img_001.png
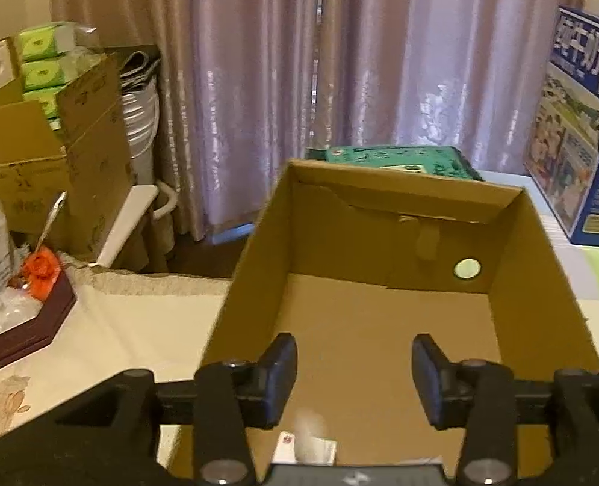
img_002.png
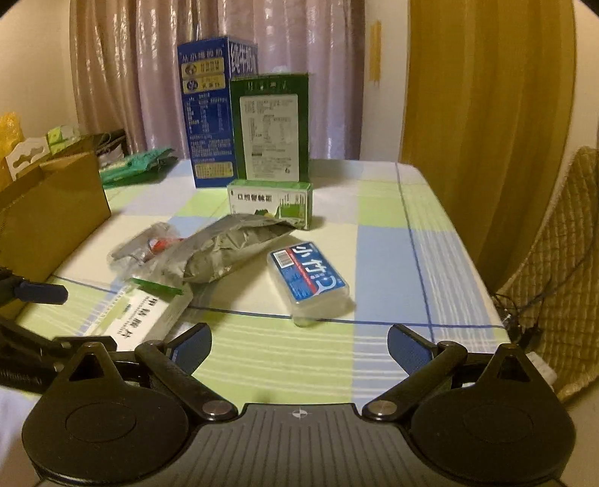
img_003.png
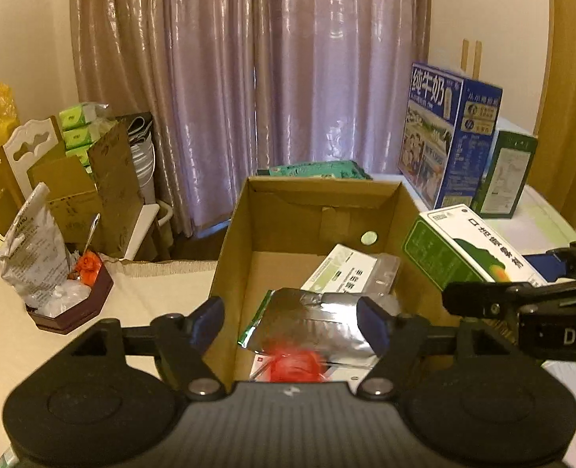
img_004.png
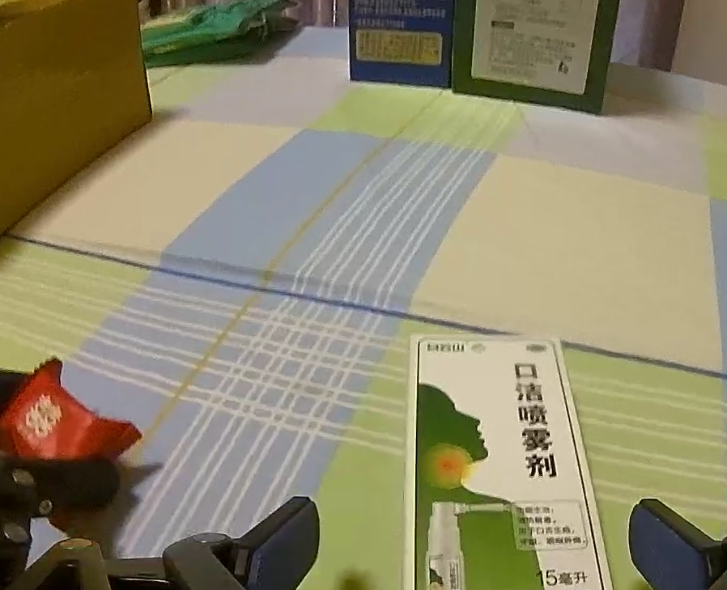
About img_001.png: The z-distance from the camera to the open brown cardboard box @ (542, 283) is 0.9 feet.
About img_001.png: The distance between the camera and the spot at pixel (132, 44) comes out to 4.3 feet.
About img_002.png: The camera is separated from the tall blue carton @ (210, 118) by 1.4 feet.
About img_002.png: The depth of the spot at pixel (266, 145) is 1.4 feet.
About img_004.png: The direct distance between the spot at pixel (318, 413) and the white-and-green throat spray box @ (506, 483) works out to 0.3 feet.
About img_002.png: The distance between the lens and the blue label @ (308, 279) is 0.8 feet.
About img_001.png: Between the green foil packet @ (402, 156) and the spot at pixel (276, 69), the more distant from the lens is the spot at pixel (276, 69).
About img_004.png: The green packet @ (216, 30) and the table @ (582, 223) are 1.3 feet apart.
